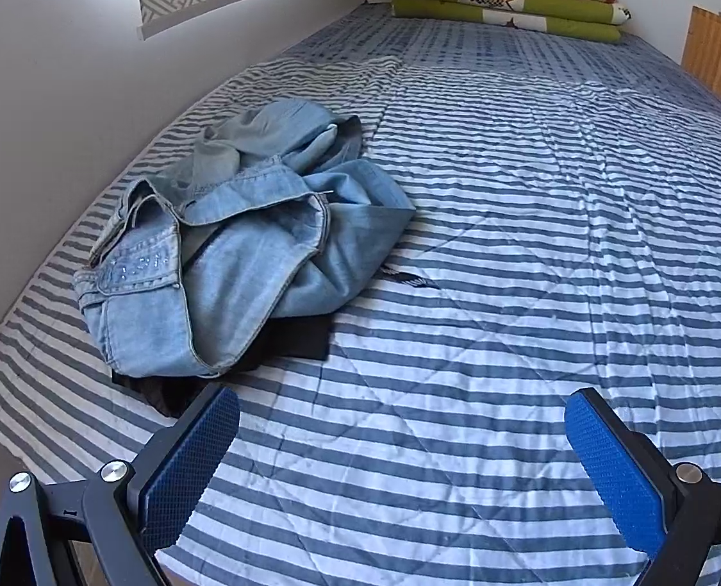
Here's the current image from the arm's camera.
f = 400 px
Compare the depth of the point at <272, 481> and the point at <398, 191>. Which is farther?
point at <398, 191>
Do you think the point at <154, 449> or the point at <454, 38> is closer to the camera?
point at <154, 449>
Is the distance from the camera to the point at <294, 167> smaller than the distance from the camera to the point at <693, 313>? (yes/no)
no
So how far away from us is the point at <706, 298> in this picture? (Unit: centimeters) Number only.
29.7
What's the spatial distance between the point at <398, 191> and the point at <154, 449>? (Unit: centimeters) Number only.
38.9
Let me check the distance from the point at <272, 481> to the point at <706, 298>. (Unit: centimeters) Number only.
44.8
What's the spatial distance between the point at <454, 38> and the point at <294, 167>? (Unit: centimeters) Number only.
85.8
